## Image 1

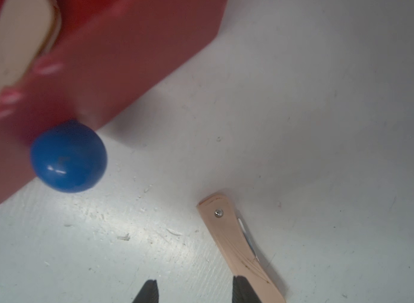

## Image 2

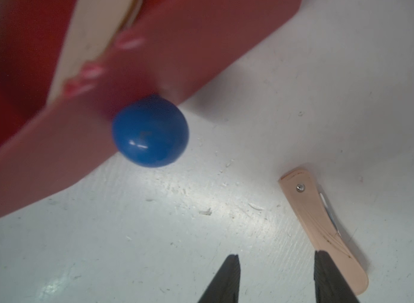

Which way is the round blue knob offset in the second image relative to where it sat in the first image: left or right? Right.
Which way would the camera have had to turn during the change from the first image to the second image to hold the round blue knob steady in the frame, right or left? Right.
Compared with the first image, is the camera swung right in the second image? No.
